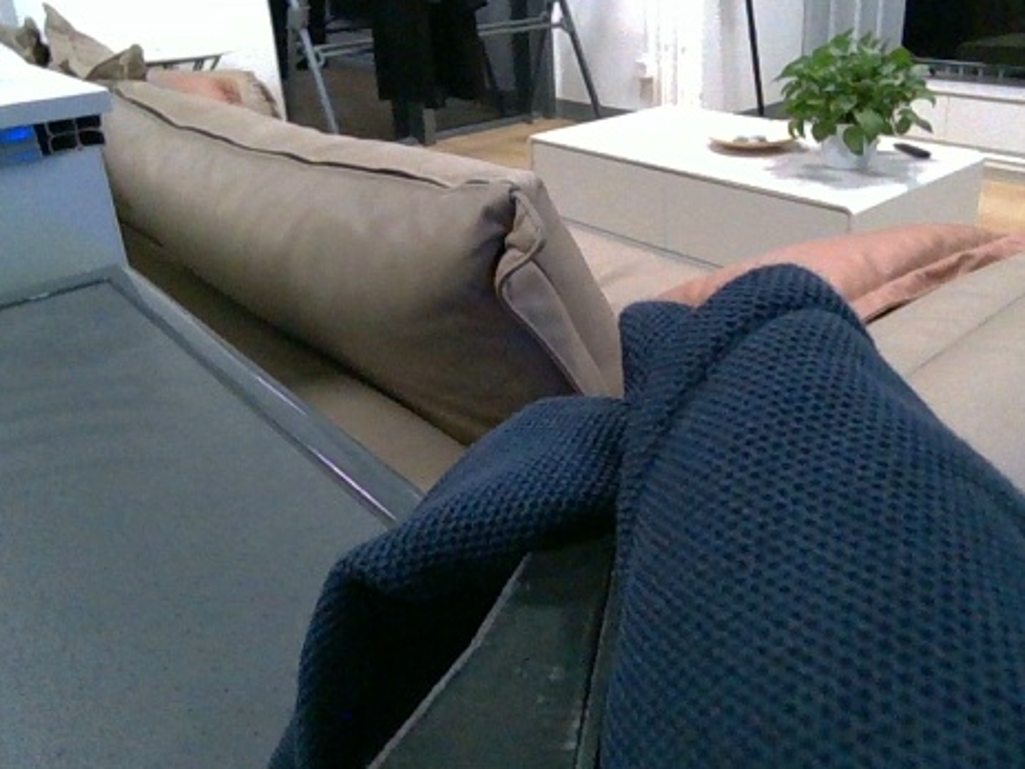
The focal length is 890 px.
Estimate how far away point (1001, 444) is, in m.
0.60
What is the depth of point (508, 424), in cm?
10.0
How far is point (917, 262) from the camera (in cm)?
107.6
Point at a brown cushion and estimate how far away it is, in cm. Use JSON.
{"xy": [428, 267], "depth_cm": 61.4}
